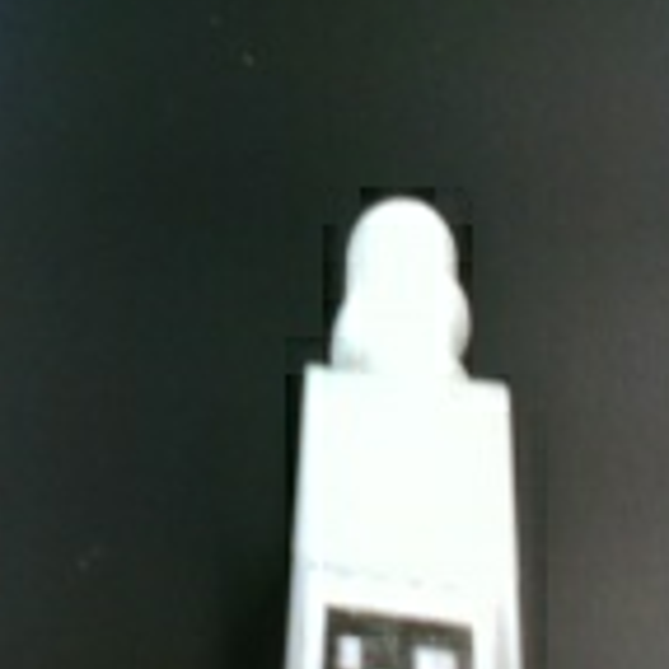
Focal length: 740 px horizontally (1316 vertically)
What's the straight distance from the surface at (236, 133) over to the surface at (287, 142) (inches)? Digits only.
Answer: 0.5
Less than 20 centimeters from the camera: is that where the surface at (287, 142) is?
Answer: yes
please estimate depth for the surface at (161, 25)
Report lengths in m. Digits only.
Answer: 0.187
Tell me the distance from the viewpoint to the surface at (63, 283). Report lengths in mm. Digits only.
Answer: 157
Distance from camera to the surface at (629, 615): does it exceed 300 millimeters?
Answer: no
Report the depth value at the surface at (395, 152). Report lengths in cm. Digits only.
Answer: 17.1
